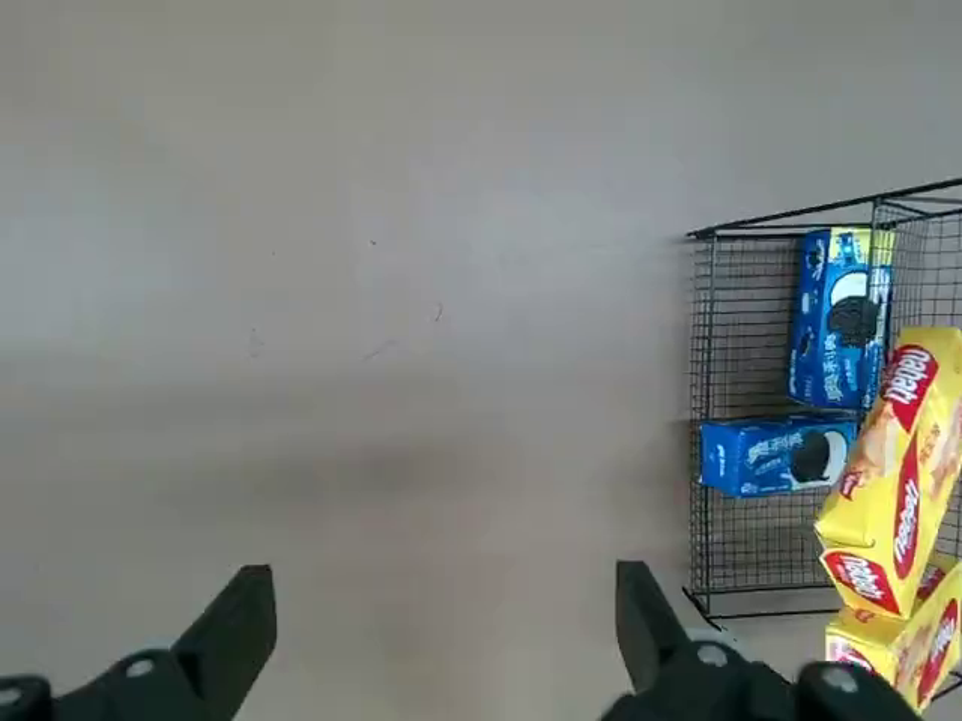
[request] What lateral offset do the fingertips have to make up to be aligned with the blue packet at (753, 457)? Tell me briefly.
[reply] Close to 10 in to the right.
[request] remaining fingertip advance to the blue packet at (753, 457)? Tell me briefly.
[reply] 14 in ahead.
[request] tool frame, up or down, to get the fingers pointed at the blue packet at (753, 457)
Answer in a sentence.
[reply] Shift down.
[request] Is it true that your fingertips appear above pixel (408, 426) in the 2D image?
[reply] No.
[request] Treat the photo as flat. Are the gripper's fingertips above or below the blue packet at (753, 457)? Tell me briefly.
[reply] The gripper's fingertips appear below the blue packet at (753, 457) in the photo.
